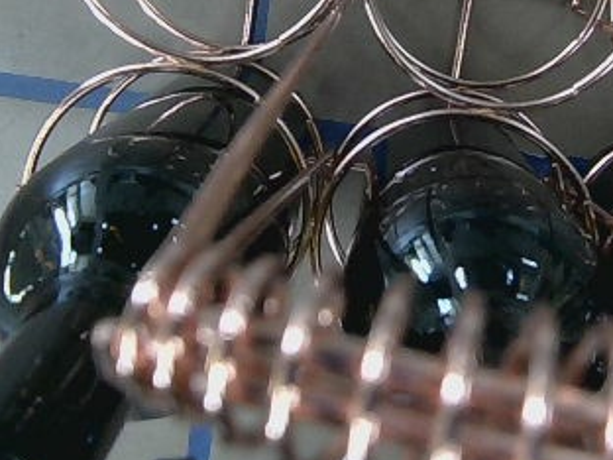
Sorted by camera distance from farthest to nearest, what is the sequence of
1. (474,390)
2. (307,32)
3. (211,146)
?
(307,32) > (211,146) > (474,390)

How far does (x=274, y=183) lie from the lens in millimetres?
255

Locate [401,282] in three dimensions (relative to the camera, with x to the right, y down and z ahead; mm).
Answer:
(23, 12, 220)

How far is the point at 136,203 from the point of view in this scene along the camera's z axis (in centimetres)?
21.0

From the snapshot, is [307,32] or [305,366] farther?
[307,32]

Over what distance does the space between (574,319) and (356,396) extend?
0.09 metres

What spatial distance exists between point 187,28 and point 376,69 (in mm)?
78

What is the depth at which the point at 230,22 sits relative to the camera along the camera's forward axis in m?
0.37

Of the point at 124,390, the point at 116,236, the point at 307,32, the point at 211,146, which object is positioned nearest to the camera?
the point at 124,390

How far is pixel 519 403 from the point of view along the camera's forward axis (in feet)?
0.42

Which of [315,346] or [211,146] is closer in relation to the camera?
[315,346]

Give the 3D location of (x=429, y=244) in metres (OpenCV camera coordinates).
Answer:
(0.030, 0.004, 0.223)

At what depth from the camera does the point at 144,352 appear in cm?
14.9

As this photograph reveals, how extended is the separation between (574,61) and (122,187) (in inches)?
8.38

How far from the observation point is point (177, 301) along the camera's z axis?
152 millimetres

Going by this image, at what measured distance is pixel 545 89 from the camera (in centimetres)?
36.0

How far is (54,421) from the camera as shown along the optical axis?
0.15 m

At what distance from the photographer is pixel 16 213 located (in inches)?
8.67

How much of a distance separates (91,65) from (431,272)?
0.703ft

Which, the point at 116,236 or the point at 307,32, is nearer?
the point at 116,236

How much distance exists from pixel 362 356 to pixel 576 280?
0.09 meters

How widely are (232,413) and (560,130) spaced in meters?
0.26

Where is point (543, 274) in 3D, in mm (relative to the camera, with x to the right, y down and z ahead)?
(54, 10, 208)
